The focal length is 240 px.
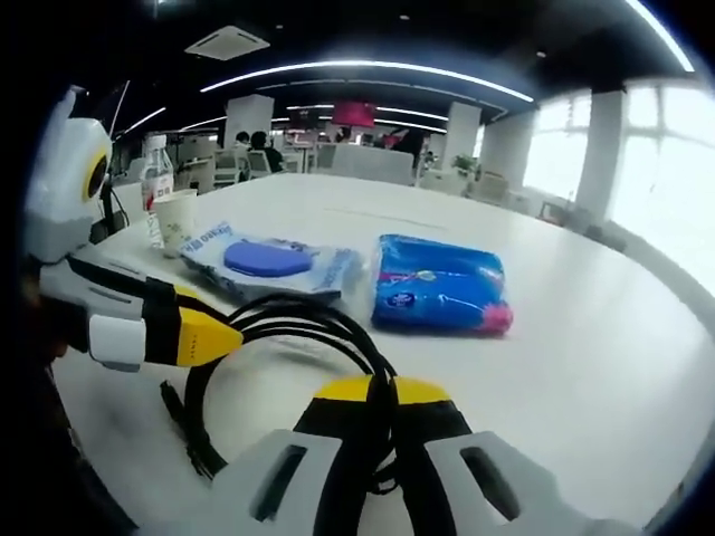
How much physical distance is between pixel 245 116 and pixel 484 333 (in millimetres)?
5434

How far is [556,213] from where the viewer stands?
214.0 cm

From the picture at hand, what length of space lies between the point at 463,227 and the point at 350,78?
4.720 meters

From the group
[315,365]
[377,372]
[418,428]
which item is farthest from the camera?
[315,365]

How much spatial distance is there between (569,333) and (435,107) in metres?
5.703

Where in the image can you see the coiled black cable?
(293, 304)

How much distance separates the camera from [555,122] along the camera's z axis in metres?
2.355

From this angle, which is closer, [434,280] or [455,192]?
[434,280]

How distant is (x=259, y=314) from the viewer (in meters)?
0.157

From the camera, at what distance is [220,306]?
187 mm

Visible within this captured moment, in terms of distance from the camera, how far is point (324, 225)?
0.412 meters

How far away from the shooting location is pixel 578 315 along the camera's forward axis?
256 mm

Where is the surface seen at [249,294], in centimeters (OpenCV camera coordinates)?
(-11.7, 1.9, 18.9)

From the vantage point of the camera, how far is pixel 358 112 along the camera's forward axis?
278.6 centimetres

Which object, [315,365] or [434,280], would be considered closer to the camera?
[315,365]

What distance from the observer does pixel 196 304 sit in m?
0.120

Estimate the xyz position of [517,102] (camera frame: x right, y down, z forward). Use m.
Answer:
(2.717, -3.397, 3.193)

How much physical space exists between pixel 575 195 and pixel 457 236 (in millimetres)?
2916
